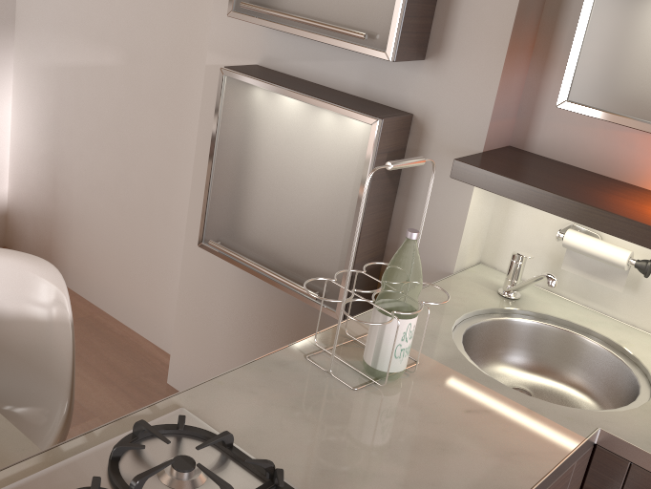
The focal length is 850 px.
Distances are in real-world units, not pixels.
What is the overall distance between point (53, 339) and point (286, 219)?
2.49 feet

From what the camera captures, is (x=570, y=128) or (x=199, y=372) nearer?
(x=570, y=128)

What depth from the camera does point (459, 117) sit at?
7.41 ft

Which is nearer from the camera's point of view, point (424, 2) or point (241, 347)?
point (424, 2)

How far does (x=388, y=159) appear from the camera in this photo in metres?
2.32

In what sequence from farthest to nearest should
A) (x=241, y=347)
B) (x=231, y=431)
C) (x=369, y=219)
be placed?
(x=241, y=347)
(x=369, y=219)
(x=231, y=431)

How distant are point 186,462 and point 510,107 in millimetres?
1360

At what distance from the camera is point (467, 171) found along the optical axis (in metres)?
2.11

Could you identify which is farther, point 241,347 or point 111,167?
point 111,167

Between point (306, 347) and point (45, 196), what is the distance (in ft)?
7.77

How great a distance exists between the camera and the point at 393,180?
7.83 ft

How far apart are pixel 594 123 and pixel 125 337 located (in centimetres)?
213

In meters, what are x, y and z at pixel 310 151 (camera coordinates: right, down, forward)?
(-0.04, -0.26, 2.39)

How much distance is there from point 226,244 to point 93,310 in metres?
1.26

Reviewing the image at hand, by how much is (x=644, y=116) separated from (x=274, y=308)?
1.39 metres

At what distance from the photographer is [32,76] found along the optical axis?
3.69 metres

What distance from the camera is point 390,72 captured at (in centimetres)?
236

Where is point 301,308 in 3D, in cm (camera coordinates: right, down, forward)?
(-8, 21, 275)

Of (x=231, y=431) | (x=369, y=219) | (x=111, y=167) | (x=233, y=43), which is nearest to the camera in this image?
(x=231, y=431)

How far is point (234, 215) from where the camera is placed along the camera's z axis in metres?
2.63

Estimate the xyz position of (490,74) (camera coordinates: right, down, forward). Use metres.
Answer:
(0.42, -0.43, 2.18)

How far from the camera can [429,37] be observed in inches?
89.1

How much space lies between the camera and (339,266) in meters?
2.41
